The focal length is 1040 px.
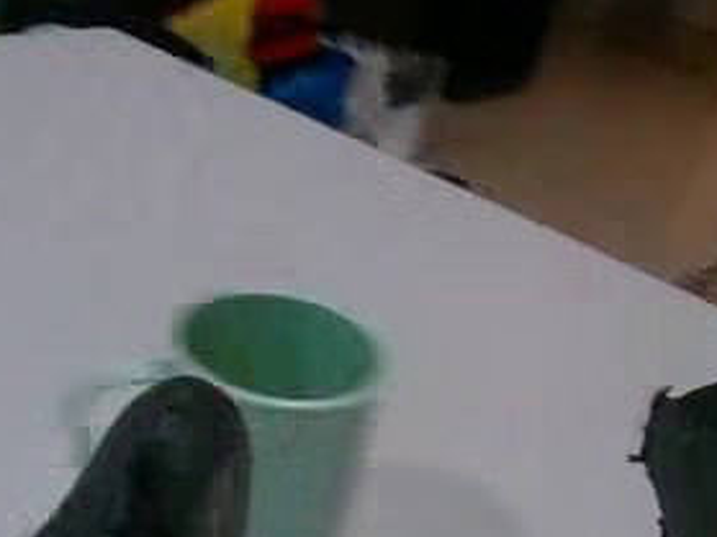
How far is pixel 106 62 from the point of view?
877 millimetres

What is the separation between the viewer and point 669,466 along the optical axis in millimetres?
94

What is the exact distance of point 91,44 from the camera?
90.2cm

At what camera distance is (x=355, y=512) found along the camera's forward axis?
0.407 meters

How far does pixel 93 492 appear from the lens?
0.243 ft
